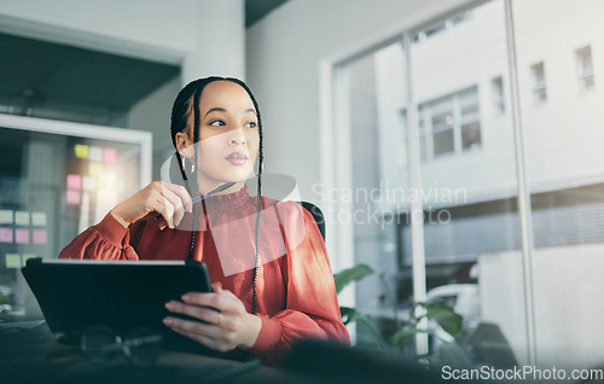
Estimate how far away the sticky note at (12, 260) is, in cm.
284.3
